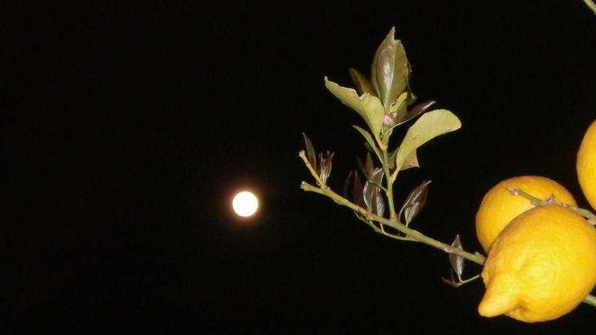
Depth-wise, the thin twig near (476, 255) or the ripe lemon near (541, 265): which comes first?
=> Should be the ripe lemon.
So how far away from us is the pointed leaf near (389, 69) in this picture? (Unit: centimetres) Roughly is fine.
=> Around 59 cm.
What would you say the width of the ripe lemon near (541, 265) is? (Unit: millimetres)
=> About 61 mm, judging by the image.
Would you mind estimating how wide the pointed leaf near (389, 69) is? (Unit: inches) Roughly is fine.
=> About 1 in, judging by the image.
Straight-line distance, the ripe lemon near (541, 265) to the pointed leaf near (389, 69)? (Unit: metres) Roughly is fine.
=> They're about 0.16 m apart.
